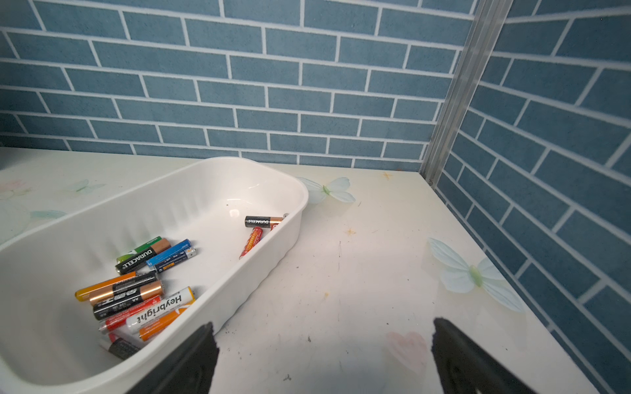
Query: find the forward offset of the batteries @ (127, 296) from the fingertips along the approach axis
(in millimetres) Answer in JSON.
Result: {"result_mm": 79}
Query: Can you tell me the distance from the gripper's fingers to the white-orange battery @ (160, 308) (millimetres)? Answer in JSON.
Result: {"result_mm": 177}
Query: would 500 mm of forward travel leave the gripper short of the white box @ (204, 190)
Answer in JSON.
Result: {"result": false}
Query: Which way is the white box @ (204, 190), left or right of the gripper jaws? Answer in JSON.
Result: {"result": "left"}
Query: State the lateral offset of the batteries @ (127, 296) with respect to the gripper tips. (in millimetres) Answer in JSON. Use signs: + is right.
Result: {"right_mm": -172}
